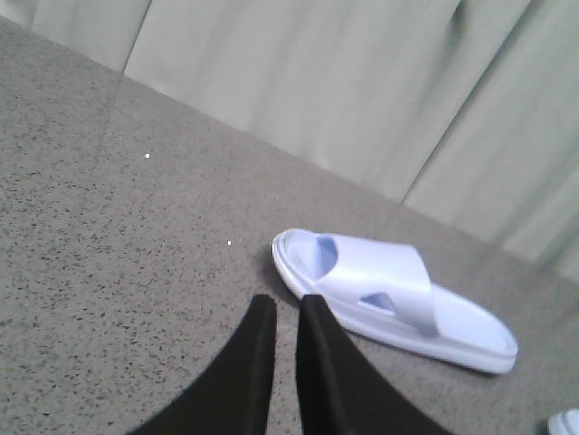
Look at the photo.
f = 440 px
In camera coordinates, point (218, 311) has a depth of 0.307 metres.
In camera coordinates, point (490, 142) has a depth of 0.652 metres.
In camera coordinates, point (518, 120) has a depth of 0.642 metres.
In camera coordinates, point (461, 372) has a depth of 0.376 metres.
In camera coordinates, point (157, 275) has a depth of 0.309 metres.
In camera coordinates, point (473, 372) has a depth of 0.385 metres.
